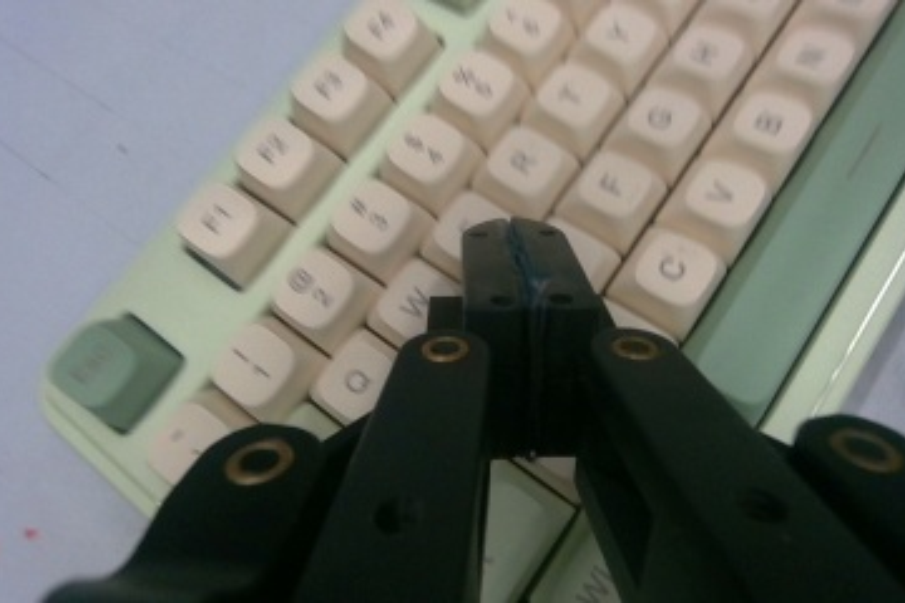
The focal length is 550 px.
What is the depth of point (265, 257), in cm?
11.9
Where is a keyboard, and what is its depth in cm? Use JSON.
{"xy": [740, 139], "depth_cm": 11.0}
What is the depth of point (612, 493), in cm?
7.6
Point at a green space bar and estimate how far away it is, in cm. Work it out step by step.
Position in the image: (752, 332)
Opposite edges: (801, 166), (881, 214)
Apparent span = sqrt((881 - 801)^2 + (214 - 166)^2) = 93 px
Actual span ≈ 1.8 cm
Distance from the camera = focal length * actual span / apparent span = 550 * 1.8 / 93 = 10.6 cm
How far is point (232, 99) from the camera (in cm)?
17.6
